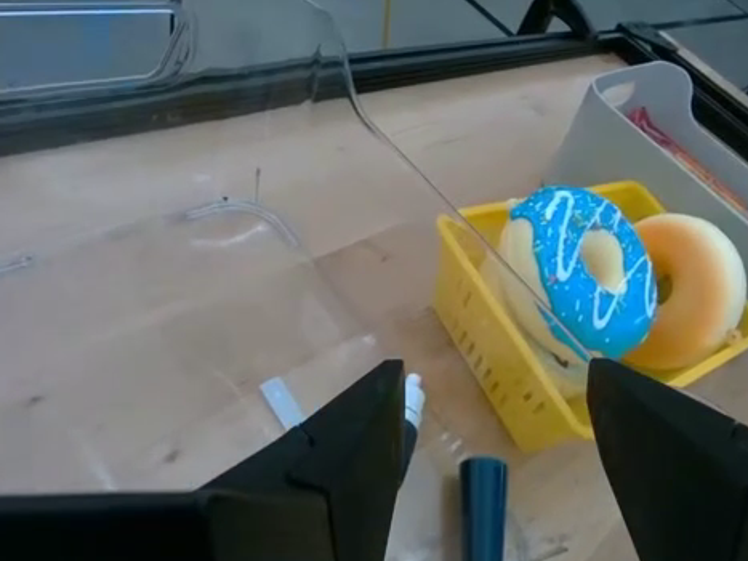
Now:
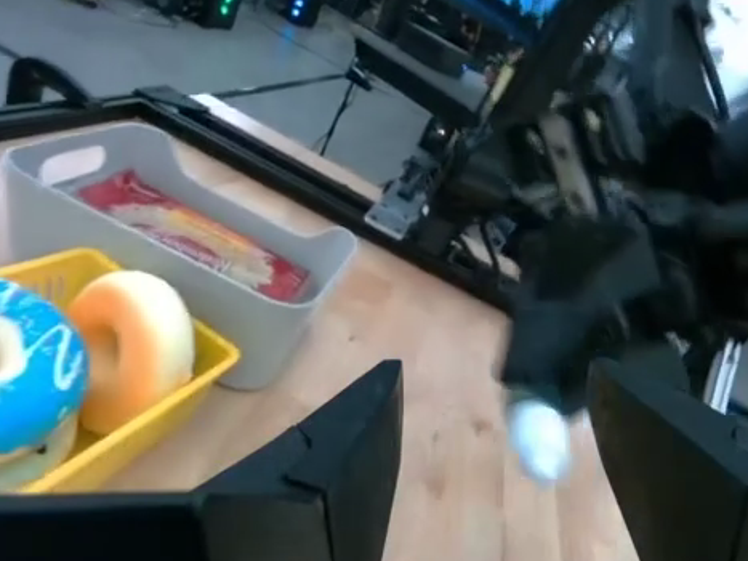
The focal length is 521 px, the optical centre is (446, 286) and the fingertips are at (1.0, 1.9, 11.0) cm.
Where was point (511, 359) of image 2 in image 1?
out of view
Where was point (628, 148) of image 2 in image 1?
out of view
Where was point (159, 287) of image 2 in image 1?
[724, 239]
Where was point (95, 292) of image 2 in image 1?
[655, 228]
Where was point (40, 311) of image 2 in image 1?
[635, 239]
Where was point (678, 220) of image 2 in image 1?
out of view
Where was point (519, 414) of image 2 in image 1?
out of view
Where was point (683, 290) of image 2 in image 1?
out of view
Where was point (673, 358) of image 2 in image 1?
out of view
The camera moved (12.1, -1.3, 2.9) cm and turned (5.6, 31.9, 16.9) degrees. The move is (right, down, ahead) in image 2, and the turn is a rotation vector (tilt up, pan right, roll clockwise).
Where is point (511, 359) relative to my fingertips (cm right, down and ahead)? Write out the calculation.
In image 1: out of view, so can't triangulate
Depth by eye ≈ 17.7 cm
Right of the camera = (x - centre x) × depth / focal length = (511 - 446) × 17.7 / 521 = 2.2 cm
Down from the camera = (y - centre y) × depth / focal length = (359 - 286) × 17.7 / 521 = 2.5 cm
Offset = (right, down, depth) - fingertips = (2.2, 2.5, 17.7) - (1.0, 1.9, 11.0) = (1.2, 0.6, 6.7) cm
Would closing now pinch that exact spot? no
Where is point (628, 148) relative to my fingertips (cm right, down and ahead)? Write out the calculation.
In image 1: out of view, so can't triangulate
Depth by eye ≈ 20.0 cm
Right of the camera = (x - centre x) × depth / focal length = (628 - 446) × 20.0 / 521 = 7.0 cm
Down from the camera = (y - centre y) × depth / focal length = (148 - 286) × 20.0 / 521 = -5.3 cm
Offset = (right, down, depth) - fingertips = (7.0, -5.3, 20.0) - (1.0, 1.9, 11.0) = (6.0, -7.2, 9.0) cm
Would closing now pinch that exact spot? no
